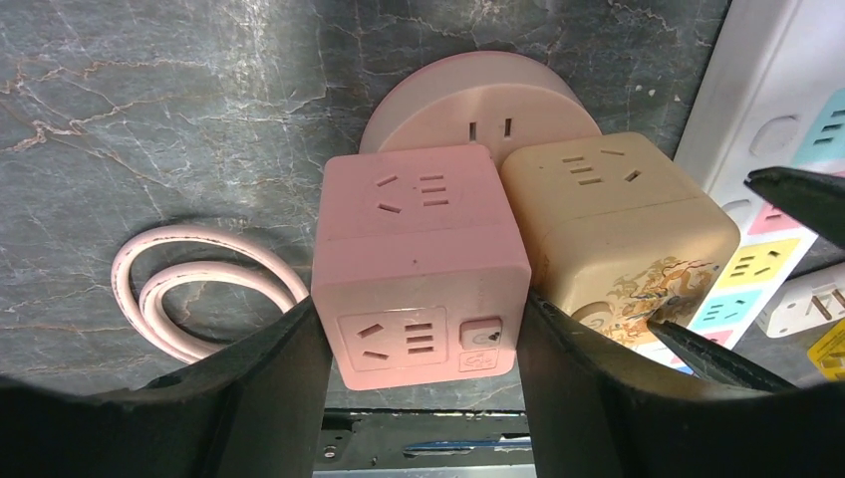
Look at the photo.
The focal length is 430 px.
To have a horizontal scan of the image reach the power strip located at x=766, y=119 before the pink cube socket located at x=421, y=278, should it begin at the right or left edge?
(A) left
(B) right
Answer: B
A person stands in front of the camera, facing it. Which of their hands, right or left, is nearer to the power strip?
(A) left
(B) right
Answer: A
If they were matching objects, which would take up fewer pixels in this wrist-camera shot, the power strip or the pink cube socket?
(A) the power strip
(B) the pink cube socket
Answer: A
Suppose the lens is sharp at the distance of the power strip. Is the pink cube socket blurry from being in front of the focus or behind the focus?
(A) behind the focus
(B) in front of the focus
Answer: B
